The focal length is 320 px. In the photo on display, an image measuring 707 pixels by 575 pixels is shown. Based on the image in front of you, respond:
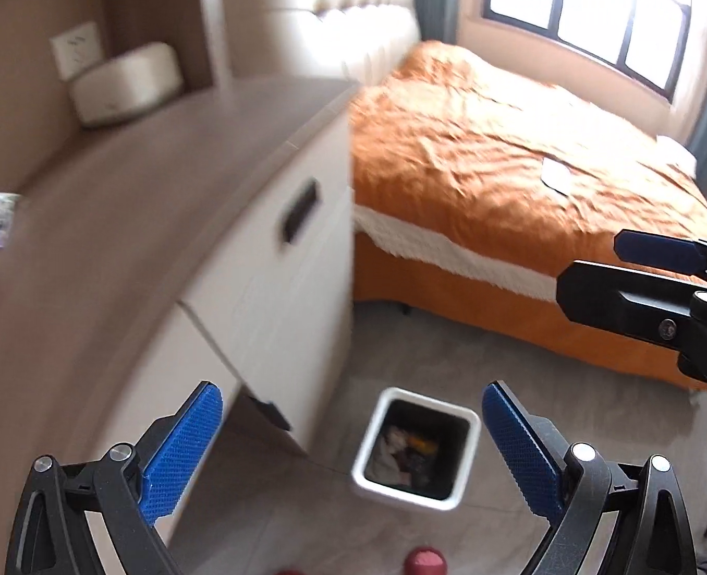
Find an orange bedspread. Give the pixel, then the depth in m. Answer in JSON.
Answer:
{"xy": [495, 157], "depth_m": 0.750}

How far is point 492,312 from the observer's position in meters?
0.800

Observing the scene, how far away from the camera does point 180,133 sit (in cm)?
25.4

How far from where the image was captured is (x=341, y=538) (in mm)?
635

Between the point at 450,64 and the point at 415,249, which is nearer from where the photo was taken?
the point at 415,249

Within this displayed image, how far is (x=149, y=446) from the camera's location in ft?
0.216

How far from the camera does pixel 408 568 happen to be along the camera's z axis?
0.563m

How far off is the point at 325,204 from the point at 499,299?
1.844ft

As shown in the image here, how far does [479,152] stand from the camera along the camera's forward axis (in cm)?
75.5

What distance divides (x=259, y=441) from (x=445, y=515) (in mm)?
549

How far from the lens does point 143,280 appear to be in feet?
0.463

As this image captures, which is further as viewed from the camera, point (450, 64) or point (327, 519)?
point (450, 64)

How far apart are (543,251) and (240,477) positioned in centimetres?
94.0

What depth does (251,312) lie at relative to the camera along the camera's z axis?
0.271 m

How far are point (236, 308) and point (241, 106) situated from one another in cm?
21.4

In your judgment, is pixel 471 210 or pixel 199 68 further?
pixel 471 210

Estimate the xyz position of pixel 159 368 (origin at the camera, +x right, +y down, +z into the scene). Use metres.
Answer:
(-0.115, 0.047, 0.161)

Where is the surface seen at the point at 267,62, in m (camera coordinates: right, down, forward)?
(-0.168, -0.448, 0.509)
